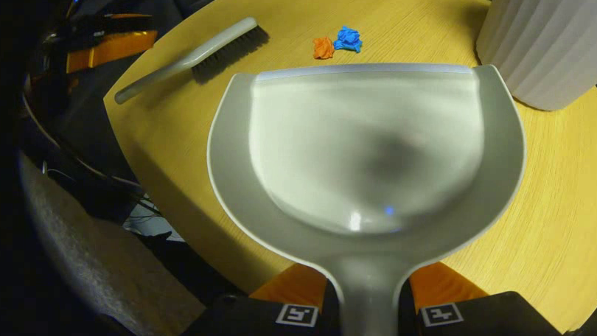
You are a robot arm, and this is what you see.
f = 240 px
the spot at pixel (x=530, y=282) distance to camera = 13.3 cm
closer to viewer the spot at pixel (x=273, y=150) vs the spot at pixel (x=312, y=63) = the spot at pixel (x=273, y=150)
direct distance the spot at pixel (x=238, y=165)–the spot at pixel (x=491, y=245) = 25.4 cm
